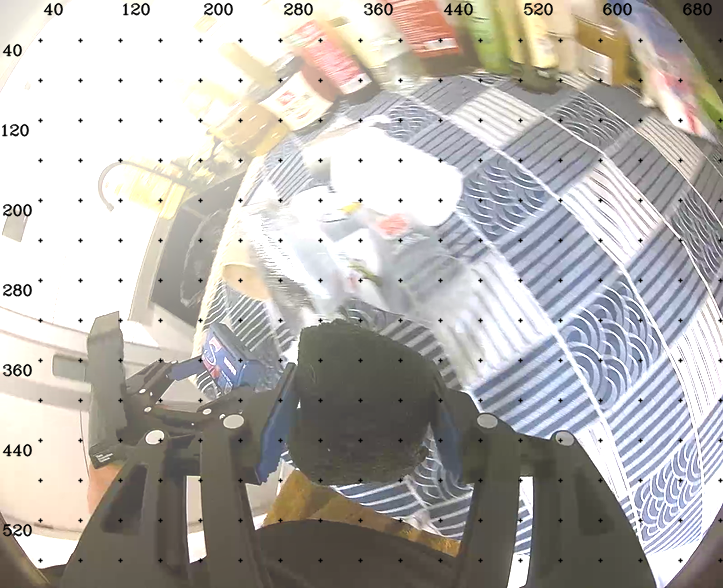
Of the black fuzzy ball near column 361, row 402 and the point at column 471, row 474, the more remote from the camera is the black fuzzy ball near column 361, row 402.
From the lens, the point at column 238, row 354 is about 0.226 m away.
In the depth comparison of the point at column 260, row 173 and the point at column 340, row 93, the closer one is the point at column 340, row 93.
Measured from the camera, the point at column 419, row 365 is 0.111 m away.
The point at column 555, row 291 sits 0.159 m from the camera.
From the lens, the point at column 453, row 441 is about 0.073 m away.
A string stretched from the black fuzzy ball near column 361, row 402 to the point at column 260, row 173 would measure 0.432 m.
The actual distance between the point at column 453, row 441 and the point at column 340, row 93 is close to 0.415 m.
